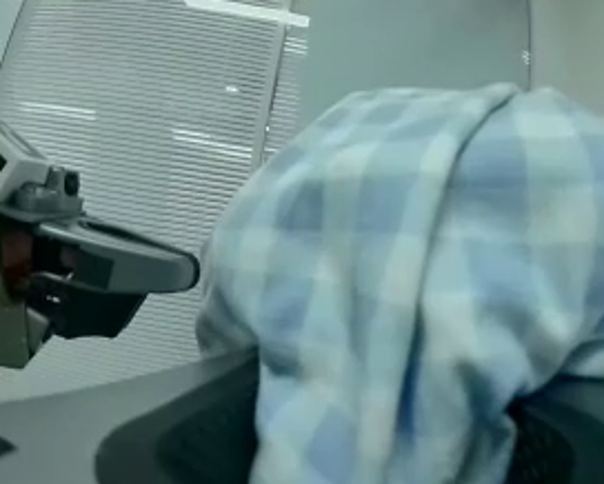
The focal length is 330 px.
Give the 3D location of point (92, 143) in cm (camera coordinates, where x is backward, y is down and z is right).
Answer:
(-109.0, -32.6, -75.7)

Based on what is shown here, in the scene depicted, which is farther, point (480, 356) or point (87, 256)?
point (87, 256)

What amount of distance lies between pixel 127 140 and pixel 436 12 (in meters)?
1.308

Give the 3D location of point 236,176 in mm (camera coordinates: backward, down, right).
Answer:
(-1131, -219, -226)

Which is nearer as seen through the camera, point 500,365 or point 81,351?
point 500,365

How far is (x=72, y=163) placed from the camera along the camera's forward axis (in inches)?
43.09

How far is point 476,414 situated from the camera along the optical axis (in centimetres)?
7.9

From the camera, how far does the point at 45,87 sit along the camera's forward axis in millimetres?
1049

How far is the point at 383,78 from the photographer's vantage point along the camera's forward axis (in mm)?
1125

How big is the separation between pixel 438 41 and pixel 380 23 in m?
0.255

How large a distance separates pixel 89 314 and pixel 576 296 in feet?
0.931

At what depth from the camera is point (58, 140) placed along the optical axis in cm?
108.1

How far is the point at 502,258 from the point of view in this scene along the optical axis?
0.082 meters

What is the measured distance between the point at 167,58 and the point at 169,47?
0.143ft

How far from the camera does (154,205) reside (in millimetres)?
1129

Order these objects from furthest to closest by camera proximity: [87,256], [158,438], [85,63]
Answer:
[85,63]
[87,256]
[158,438]

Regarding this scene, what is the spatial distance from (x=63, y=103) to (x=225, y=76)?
622 mm

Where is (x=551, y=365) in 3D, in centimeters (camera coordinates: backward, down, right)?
(-7.0, 3.4, 6.1)

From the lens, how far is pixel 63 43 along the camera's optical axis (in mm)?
1030

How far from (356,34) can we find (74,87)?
3.530ft

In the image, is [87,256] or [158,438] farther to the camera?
[87,256]

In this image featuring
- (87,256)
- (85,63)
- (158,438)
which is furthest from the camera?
(85,63)

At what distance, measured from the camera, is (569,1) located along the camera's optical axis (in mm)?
1107
